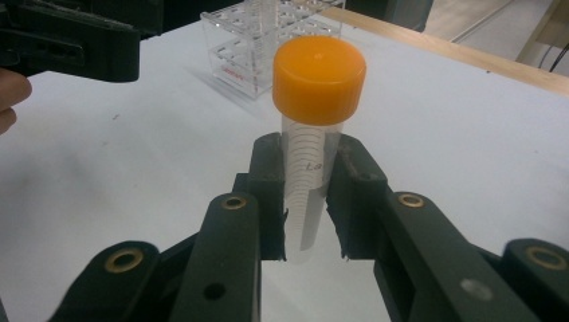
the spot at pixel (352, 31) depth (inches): 18
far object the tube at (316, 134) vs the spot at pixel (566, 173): spot at pixel (566, 173)
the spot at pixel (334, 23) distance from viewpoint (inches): 18
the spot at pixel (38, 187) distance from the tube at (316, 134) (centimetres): 27
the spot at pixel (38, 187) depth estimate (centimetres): 24
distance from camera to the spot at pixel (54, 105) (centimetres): 31
